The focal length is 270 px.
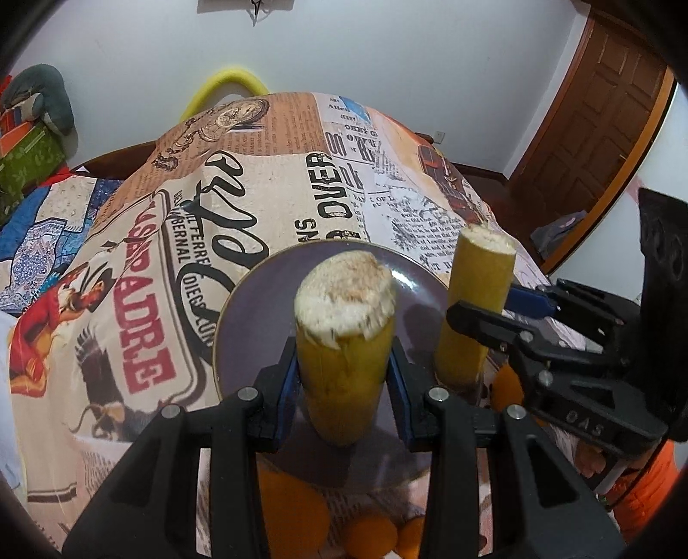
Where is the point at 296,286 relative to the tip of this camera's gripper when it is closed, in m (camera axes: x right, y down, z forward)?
(-0.037, -0.028, 0.069)

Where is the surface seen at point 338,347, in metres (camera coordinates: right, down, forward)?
(-0.002, 0.020, 0.072)

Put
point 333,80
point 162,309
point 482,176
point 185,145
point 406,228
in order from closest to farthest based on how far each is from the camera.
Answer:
point 162,309, point 406,228, point 185,145, point 333,80, point 482,176

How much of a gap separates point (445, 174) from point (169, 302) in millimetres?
494

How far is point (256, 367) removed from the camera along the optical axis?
15.6cm

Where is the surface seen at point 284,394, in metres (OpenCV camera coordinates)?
(-0.020, 0.039, 0.080)

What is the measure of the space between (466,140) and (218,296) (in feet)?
6.364

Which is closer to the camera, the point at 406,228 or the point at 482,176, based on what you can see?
the point at 406,228

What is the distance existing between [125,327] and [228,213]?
0.161 meters

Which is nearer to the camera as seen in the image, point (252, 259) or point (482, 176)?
point (252, 259)

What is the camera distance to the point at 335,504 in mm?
119

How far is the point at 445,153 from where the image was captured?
64.19 inches

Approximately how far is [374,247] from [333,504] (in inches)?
8.16

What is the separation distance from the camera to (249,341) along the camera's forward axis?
164 millimetres

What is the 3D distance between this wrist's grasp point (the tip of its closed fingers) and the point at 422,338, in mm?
90

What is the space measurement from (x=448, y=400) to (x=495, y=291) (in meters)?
0.076

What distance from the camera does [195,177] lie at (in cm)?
27.3

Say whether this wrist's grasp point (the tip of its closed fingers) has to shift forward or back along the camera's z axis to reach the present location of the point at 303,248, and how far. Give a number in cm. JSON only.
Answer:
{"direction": "forward", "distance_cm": 8.4}

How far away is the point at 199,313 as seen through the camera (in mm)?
180

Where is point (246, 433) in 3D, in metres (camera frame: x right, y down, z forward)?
(-0.028, 0.044, 0.061)

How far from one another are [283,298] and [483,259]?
5.42 inches

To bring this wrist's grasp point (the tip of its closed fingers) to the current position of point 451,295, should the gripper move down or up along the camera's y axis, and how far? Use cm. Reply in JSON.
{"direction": "up", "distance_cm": 2.4}

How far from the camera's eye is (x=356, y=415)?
0.103 meters

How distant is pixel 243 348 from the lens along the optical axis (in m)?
0.160

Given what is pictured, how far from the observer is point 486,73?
109.5cm

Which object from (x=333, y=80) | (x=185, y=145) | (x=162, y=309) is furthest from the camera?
(x=333, y=80)

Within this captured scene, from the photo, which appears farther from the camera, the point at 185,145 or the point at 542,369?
the point at 185,145
